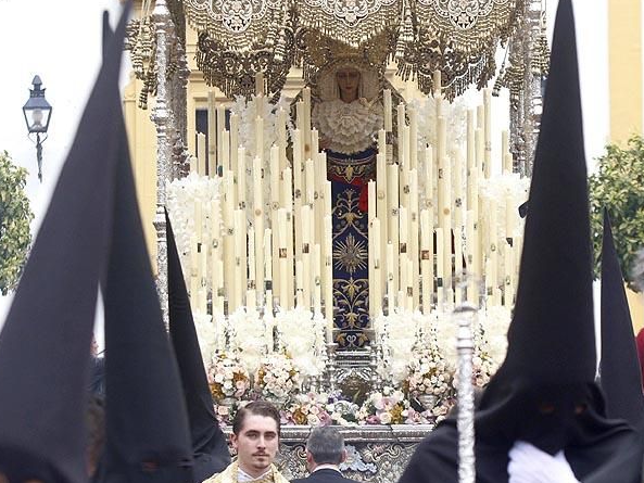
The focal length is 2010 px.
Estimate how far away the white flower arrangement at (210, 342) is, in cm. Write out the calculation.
Opposite edges: (198, 314), (209, 365)
Actual size ≈ 33.8 cm
Size in the image = √((209 - 198)² + (365 - 314)²) = 52 px
Depth = focal length · actual size / size in the image = 2010 · 33.8 / 52 = 1306.5 cm
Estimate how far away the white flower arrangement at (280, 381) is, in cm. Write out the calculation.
Opposite edges: (277, 352), (277, 404)
Actual size ≈ 33.0 cm
Size in the image = 404 - 352 = 52 px
Depth = focal length · actual size / size in the image = 2010 · 33.0 / 52 = 1275.6 cm
